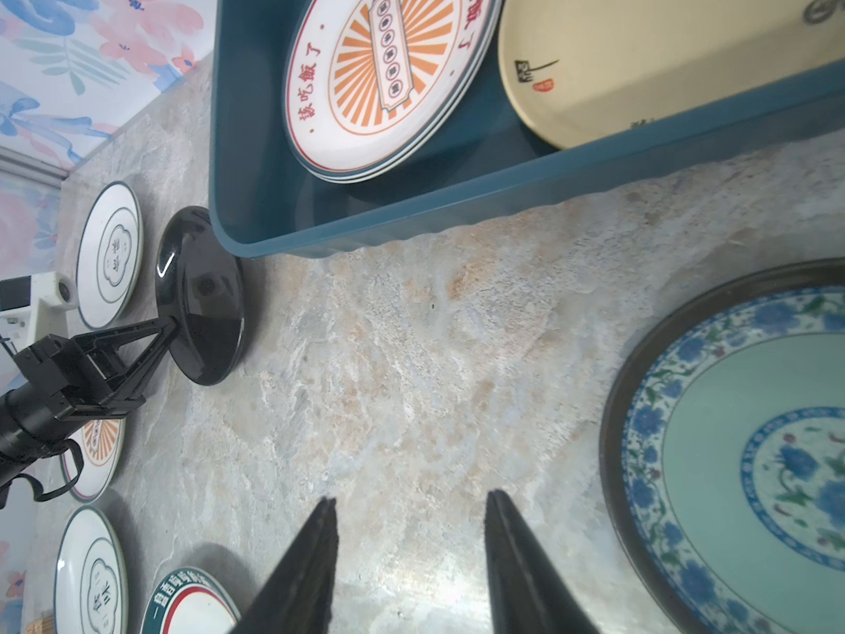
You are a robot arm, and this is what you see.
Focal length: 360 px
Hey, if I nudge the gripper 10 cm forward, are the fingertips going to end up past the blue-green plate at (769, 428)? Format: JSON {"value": true}
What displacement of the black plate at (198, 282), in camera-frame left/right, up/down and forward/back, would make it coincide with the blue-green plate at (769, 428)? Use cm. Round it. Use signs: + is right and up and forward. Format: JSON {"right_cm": 34, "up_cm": -7, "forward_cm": -19}
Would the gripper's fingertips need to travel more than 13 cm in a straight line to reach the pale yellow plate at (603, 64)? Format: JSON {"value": true}
